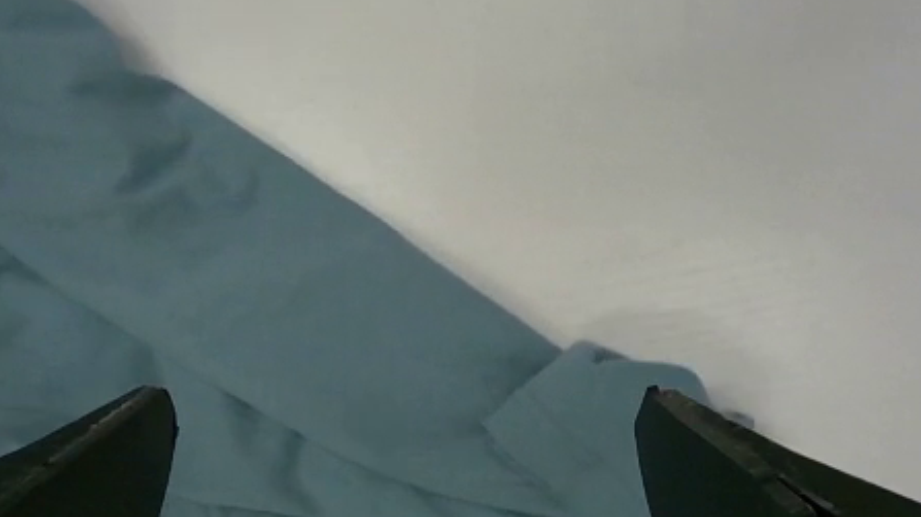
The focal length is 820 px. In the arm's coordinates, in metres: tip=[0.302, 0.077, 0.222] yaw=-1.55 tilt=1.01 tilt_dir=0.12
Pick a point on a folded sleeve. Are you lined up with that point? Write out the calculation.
Folded sleeve: pixel (367, 483)
Where the gripper would land if lowered vertically: (489, 410)
Error right in the image ≈ -0.056 m
Error up in the image ≈ -0.032 m
Image right, in the arm's axes = (cos(yaw), sin(yaw)) = (cos(-1.55), sin(-1.55)) = (0.021, -1.000)
Image up, in the arm's axes = (-sin(yaw), cos(yaw)) = (1.000, 0.021)
Move = error right × image right + error up × image up = -0.056 × (0.021, -1.000) + (-0.032) × (1.000, 0.021) = (-0.033, 0.055) m
Target = tip + move = (0.302, 0.077) + (-0.033, 0.055) = (0.269, 0.132) m
Distance to move = √((-0.033)² + 0.055²) = 0.064 m
Lined up (within 0.02 m)? 0.064 ≥ 0.02, so no
